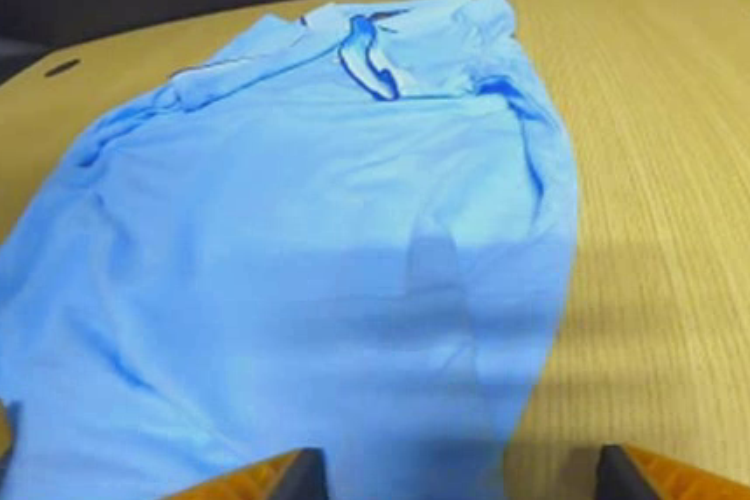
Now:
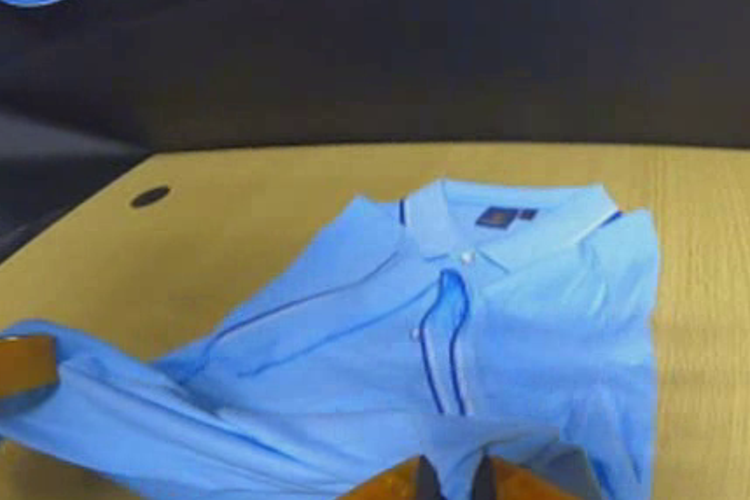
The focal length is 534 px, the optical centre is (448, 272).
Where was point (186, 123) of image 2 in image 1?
[89, 12]
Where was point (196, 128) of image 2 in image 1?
[104, 14]
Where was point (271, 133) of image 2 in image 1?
[173, 5]
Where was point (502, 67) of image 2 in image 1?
out of view
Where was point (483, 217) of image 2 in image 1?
[371, 16]
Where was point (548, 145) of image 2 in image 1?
out of view
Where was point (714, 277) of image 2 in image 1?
[553, 33]
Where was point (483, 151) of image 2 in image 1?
out of view
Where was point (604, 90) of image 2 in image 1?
out of view
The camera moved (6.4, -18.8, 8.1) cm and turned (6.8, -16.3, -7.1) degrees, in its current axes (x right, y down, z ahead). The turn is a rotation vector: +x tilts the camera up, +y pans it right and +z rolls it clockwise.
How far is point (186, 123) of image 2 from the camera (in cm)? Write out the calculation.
Match in image 1: (89, 12)
Lens distortion: too large to triangulate
Depth ≈ 62.5 cm
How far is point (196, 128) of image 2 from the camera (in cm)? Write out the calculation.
Match in image 1: (104, 14)
Lens distortion: too large to triangulate
Depth ≈ 63.1 cm
